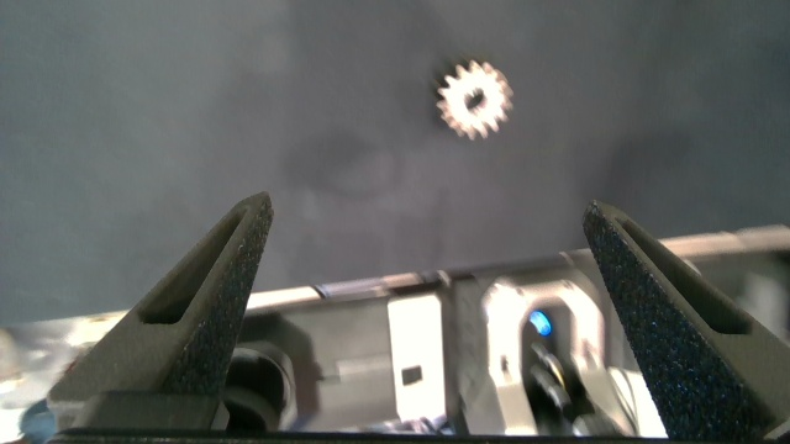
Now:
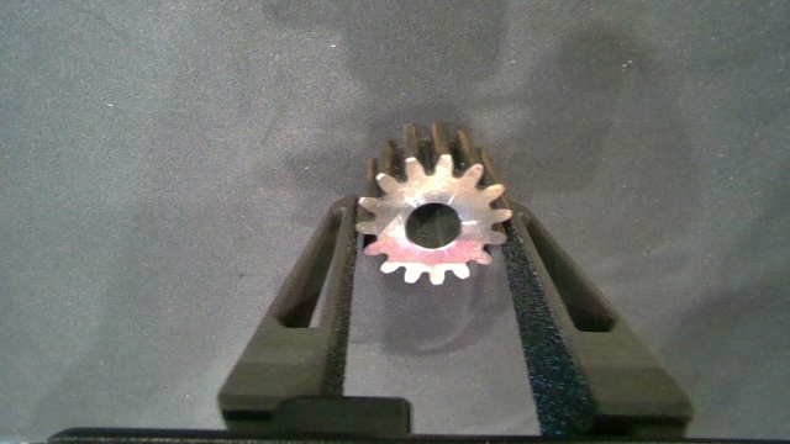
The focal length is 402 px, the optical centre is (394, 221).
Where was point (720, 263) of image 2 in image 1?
[623, 117]
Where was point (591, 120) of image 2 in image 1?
[556, 42]
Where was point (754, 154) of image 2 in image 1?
[631, 55]
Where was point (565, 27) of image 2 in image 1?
out of view
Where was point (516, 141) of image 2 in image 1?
[523, 56]
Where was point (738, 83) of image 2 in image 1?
[619, 20]
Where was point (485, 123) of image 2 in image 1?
[509, 48]
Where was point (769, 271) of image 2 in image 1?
[647, 120]
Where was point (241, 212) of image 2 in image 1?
[386, 107]
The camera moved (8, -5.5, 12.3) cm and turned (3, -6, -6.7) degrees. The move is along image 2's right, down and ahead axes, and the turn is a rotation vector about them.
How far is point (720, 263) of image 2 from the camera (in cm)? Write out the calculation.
Match in image 1: (623, 117)
Lens distortion: small
Corrected for the turn = (623, 117) rotated by (-3, 6, 6.7) degrees = (690, 164)
Disparity in y = 164 - 263 = -99 px
Pixels from centre = 164 - 221 = -57 px
Depth = (focal length × move down - pixels from centre × move ahead) / disparity = (402 × (-5.5) - (-57) × 12.3) / (-99) = (-2211 - (-701.1)) / (-99) = -1509.9 / (-99) = 15.3 cm
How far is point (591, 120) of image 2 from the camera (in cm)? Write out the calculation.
Match in image 1: (556, 42)
Lens distortion: small
Corrected for the turn = (556, 42) rotated by (-3, 6, 6.7) degrees = (623, 81)
Disparity in y = 81 - 120 = -39 px
Pixels from centre = 81 - 221 = -140 px
Depth = (focal length × move down - pixels from centre × move ahead) / disparity = (402 × (-5.5) - (-140) × 12.3) / (-39) = (-2211 - (-1722)) / (-39) = -489 / (-39) = 12.5 cm
